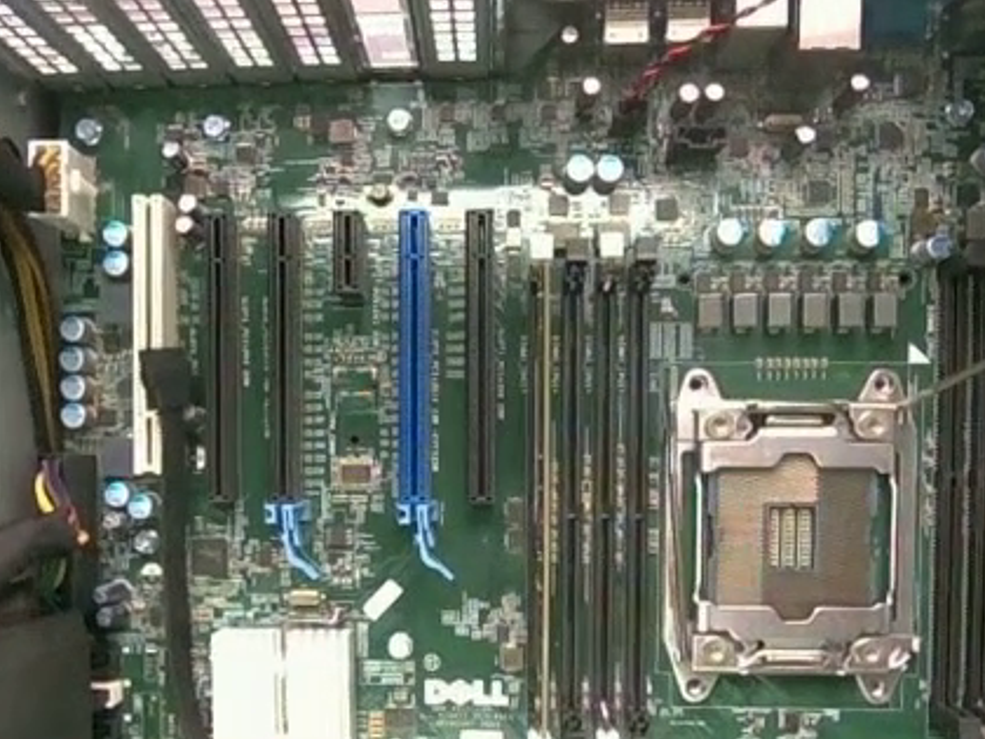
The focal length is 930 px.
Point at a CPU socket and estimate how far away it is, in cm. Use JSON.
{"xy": [791, 496], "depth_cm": 28.3}
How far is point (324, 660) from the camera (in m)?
0.288
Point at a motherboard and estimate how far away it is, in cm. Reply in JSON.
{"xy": [592, 484], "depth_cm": 28.8}
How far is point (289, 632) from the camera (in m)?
0.291
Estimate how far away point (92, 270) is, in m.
0.297
